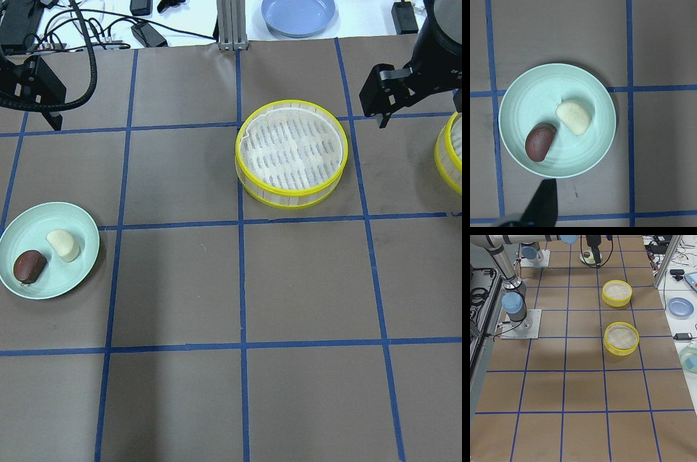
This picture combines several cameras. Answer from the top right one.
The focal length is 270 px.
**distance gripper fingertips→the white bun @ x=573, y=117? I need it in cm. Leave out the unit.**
29.9

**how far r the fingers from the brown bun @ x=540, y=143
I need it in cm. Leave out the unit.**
32.3

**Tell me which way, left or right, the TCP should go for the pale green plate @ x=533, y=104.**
left

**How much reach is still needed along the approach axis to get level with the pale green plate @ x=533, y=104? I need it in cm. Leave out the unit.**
32.4

